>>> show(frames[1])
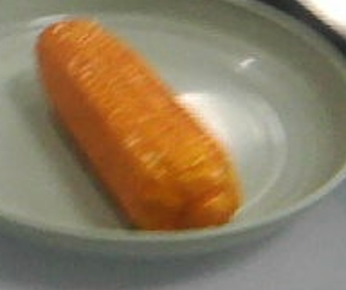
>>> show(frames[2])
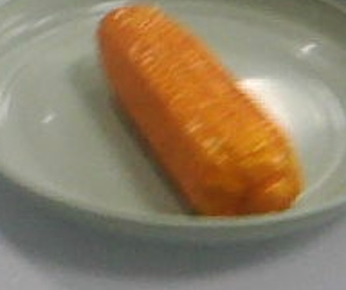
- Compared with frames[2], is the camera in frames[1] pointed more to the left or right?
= right
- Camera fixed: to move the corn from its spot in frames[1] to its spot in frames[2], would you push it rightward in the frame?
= yes
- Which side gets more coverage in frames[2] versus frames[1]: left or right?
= left
